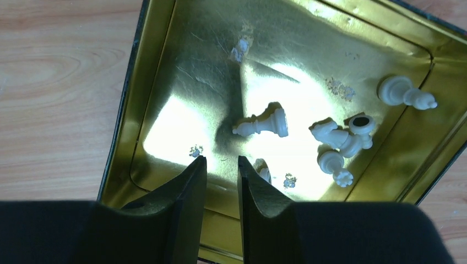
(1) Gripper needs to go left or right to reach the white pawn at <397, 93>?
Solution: right
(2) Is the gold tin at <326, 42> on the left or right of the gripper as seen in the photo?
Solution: right
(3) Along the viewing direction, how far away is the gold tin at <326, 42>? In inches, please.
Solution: 5.9
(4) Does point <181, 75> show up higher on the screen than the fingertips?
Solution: yes
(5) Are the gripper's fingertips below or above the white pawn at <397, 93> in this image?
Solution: below
